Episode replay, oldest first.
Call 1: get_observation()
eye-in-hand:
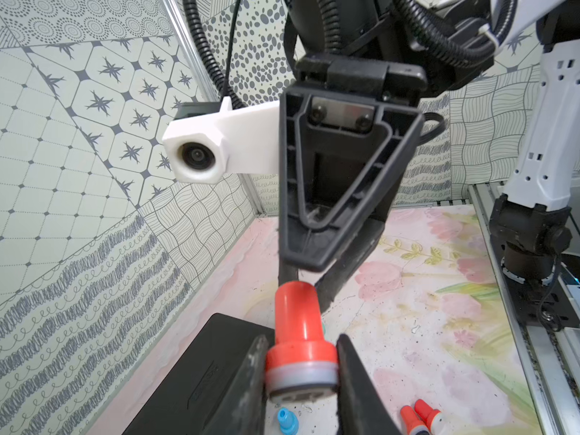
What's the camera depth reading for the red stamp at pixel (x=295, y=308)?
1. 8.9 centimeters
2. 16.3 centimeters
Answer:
1
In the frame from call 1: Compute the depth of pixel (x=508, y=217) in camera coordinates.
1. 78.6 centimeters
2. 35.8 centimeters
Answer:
2
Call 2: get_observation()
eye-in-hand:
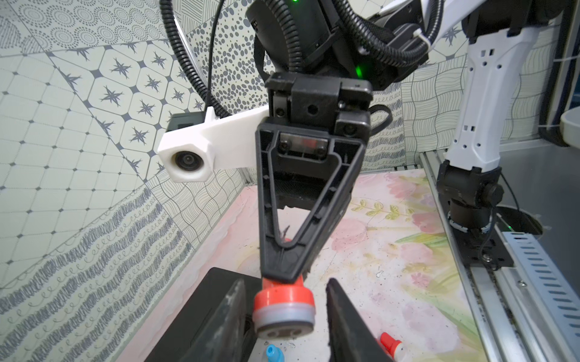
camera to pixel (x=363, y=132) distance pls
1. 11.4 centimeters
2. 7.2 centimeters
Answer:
1
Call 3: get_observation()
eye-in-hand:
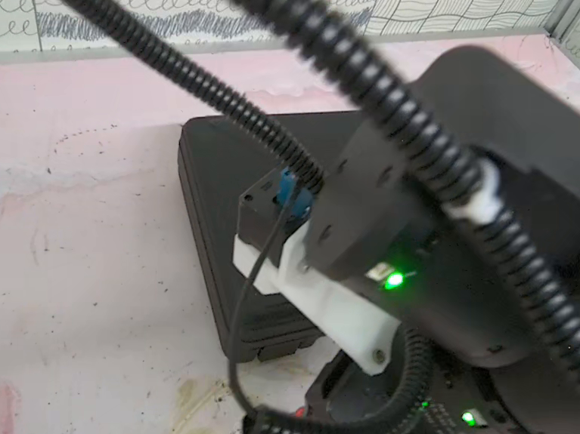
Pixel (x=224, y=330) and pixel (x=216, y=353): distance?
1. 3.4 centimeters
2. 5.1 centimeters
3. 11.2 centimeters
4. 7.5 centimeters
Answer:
1
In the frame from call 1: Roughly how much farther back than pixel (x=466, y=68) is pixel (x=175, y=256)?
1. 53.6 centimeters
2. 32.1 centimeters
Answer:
1
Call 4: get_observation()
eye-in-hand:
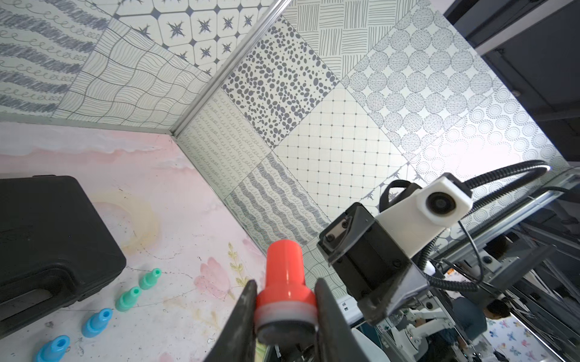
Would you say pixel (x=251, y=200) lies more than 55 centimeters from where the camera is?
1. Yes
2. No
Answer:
1
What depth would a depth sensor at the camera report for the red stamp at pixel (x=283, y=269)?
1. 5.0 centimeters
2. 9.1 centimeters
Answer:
2
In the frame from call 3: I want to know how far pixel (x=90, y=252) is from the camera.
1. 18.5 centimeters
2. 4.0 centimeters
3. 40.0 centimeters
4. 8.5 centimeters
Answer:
3
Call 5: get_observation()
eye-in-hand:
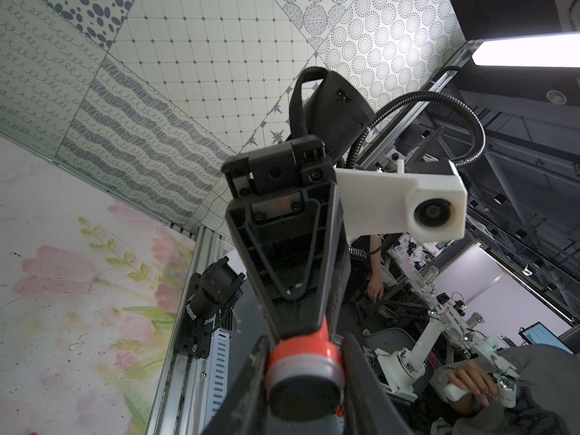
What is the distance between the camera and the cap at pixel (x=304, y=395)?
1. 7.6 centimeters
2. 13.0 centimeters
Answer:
1
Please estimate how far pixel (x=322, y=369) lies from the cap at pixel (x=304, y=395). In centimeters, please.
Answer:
1.0 centimeters
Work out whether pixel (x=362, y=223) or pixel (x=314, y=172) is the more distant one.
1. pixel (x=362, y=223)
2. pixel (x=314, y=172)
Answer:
1
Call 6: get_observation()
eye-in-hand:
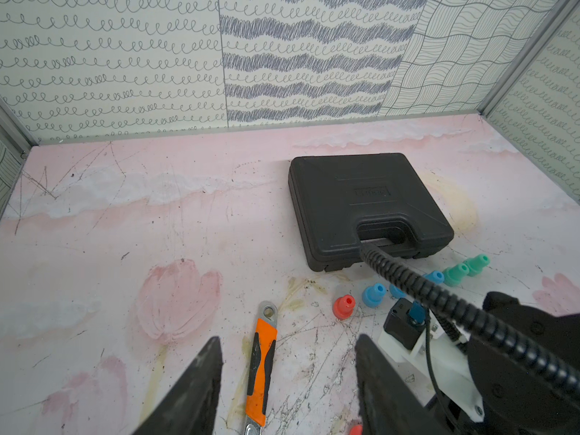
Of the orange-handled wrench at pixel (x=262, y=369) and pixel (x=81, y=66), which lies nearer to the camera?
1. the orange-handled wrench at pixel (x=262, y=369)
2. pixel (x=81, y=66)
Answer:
1
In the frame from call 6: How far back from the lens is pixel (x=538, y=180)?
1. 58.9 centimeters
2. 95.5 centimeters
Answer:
1
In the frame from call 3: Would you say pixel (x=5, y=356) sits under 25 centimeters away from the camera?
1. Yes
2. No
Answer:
2
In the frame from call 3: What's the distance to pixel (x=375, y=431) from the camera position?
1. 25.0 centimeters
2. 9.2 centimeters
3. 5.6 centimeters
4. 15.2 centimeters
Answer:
4
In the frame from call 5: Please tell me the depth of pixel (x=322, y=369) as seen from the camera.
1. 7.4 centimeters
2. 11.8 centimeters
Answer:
1
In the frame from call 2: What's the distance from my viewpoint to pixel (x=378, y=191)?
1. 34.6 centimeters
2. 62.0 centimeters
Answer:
2
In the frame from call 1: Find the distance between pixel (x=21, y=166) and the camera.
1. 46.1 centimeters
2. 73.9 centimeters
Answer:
1
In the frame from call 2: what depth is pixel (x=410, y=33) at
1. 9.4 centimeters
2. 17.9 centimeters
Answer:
2
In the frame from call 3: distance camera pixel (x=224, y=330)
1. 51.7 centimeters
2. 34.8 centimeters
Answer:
2
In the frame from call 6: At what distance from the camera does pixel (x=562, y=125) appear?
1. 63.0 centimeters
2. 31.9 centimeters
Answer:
1
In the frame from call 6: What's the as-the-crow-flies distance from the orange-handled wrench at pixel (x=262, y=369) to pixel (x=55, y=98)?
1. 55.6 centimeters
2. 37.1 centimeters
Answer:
1
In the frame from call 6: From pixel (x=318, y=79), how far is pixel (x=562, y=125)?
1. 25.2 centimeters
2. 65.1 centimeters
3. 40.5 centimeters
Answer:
2
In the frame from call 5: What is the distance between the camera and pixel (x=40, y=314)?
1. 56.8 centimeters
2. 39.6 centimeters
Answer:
2
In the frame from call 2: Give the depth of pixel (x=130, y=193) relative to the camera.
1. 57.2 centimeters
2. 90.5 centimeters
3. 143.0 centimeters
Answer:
1
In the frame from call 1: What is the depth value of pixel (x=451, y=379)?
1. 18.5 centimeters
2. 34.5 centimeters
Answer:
2
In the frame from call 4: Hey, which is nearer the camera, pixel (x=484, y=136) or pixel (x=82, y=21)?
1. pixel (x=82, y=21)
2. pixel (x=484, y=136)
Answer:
1
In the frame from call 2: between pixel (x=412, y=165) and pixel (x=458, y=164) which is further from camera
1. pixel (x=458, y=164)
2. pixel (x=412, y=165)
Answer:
2
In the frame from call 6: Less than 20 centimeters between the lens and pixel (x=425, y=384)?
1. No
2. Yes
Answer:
1
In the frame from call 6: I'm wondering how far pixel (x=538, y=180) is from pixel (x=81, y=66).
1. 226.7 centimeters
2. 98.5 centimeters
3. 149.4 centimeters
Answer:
2
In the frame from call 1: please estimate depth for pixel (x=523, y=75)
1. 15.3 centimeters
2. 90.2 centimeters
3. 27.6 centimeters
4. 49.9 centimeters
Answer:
4
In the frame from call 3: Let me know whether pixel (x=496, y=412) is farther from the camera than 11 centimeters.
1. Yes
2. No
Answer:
1
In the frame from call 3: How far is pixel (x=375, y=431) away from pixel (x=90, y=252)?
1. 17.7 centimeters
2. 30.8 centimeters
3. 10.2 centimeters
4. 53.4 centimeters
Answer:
2
